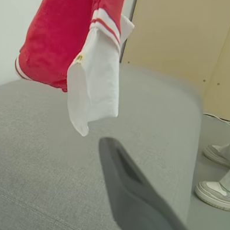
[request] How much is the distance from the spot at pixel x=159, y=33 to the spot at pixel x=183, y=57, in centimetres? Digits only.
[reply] 22.3
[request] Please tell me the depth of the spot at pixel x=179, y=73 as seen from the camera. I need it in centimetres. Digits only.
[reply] 206.9
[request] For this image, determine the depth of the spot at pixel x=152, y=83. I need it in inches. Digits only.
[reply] 41.8
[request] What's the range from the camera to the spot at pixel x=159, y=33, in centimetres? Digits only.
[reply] 200.2
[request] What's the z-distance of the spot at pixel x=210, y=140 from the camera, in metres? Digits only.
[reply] 1.627
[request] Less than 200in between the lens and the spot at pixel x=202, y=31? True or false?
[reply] True.
